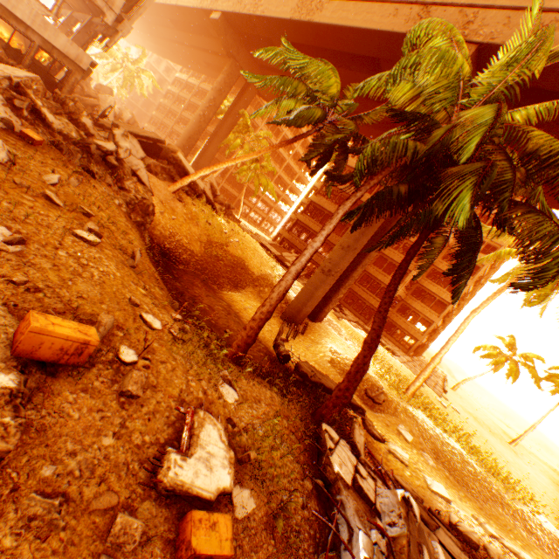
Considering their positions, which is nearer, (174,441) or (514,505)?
(174,441)

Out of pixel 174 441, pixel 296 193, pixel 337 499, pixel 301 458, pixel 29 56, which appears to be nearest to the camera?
pixel 174 441

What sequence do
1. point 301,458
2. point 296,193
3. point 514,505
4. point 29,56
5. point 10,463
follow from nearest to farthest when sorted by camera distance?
1. point 10,463
2. point 301,458
3. point 29,56
4. point 514,505
5. point 296,193

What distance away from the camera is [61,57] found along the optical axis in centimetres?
1308

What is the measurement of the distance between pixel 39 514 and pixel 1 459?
2.20 feet

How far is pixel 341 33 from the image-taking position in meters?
18.6

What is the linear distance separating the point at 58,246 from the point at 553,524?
996 inches

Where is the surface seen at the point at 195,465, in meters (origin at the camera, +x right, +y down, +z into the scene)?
(-1.01, 2.23, 3.35)

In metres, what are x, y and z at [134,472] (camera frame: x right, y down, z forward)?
(-1.58, 2.10, 3.04)

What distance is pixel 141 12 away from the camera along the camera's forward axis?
14.1 metres

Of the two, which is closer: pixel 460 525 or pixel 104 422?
pixel 104 422

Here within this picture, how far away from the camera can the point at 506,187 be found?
7.86 m

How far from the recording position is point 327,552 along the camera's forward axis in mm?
3438

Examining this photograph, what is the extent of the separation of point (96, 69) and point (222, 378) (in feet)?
221

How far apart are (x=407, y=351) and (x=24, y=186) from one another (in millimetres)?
39173

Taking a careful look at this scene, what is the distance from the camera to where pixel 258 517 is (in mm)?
3652

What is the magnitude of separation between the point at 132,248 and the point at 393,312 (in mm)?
36620

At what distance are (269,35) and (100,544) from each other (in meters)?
32.2

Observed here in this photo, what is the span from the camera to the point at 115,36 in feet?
46.2

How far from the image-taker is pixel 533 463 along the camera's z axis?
3381 cm

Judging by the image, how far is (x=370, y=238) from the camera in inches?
810

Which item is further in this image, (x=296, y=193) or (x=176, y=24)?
(x=296, y=193)

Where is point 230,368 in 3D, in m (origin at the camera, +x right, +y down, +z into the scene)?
(-1.02, 1.83, 5.78)
